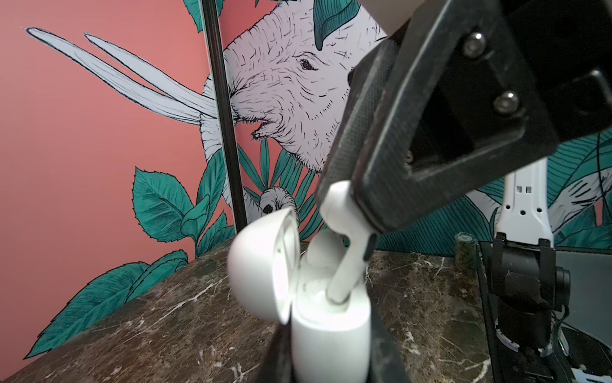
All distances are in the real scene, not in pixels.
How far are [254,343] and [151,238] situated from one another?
1.436 feet

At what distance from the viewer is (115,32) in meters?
0.678

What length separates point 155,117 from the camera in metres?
0.772

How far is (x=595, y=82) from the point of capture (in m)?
0.077

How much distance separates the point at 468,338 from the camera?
1.388ft

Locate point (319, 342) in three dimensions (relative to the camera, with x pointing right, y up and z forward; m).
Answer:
(0.003, -0.031, 0.065)

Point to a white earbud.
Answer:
(345,266)

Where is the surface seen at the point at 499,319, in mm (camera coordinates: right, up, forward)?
(282, -171, 393)

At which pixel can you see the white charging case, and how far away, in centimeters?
(335, 355), 6.5 centimeters

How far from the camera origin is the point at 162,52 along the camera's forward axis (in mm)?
782

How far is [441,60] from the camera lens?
73 mm

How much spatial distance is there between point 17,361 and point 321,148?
729 mm

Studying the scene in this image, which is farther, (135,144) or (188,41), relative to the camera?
(188,41)

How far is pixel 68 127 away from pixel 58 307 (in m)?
0.337

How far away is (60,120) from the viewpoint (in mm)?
597

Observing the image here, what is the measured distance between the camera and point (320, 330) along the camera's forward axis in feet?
0.214

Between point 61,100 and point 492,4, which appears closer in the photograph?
point 492,4

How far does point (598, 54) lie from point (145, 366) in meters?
0.612

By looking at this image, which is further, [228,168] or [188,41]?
[228,168]
